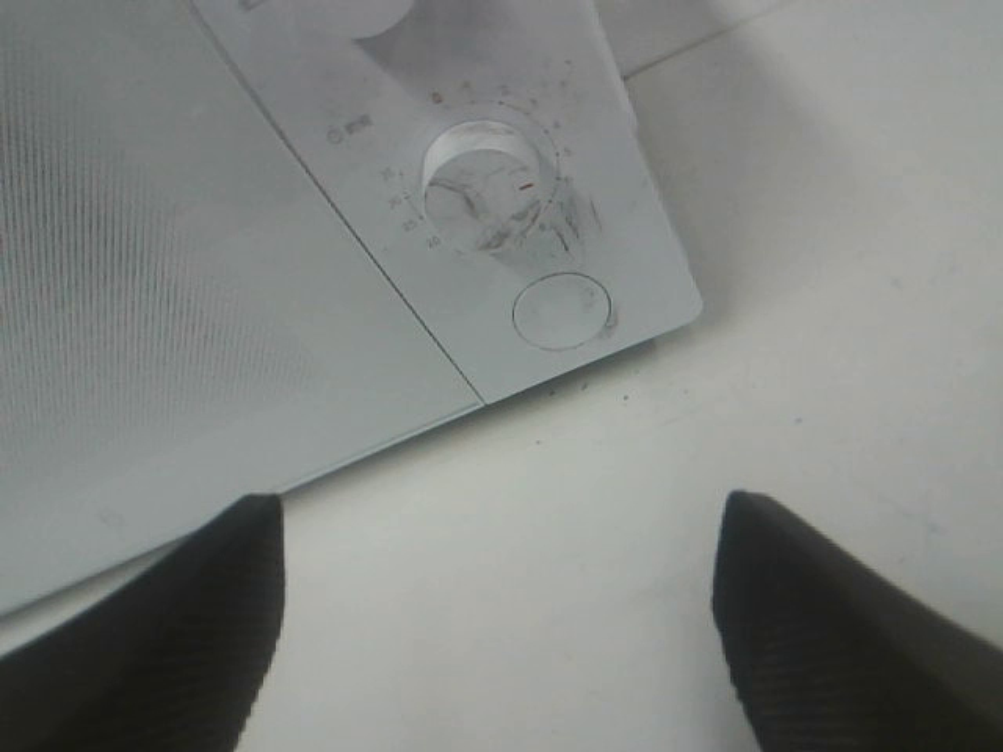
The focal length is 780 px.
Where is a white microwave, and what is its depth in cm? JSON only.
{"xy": [307, 231], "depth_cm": 25.5}
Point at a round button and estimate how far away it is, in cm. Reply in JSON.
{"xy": [561, 309], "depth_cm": 28.2}
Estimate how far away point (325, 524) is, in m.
0.340
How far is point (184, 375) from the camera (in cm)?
29.4
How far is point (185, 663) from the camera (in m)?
0.085
